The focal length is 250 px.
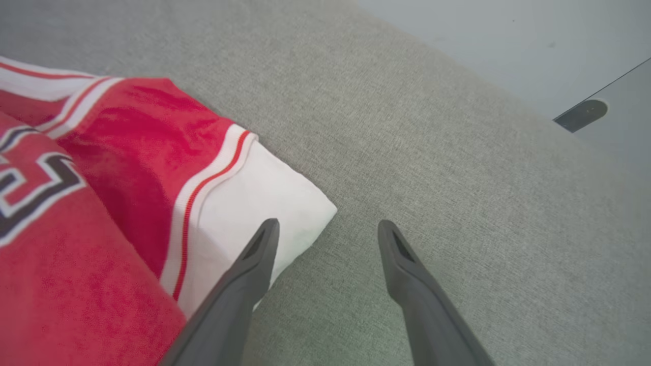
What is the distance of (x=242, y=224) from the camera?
135 millimetres

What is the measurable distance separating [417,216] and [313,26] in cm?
17.5

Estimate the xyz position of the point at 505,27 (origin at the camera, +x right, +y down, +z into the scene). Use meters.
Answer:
(0.251, -0.216, 0.333)

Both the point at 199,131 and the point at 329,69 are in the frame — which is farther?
the point at 329,69

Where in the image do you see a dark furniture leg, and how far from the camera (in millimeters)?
[582,115], 419 millimeters

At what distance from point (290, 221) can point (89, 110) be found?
0.425 feet

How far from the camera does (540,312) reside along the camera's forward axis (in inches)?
5.92

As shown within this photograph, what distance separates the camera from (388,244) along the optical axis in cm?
9.0

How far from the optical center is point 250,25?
0.647 ft

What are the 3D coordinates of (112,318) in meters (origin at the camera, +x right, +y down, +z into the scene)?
(-0.065, 0.042, 0.074)

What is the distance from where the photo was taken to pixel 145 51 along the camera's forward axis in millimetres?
174

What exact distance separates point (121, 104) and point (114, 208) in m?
0.059

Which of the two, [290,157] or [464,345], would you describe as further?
[290,157]

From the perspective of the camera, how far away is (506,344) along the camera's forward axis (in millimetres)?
141

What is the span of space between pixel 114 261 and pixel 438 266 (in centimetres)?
15.7

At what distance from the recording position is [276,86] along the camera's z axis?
0.178 metres

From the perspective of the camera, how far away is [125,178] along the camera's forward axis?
13.3 cm
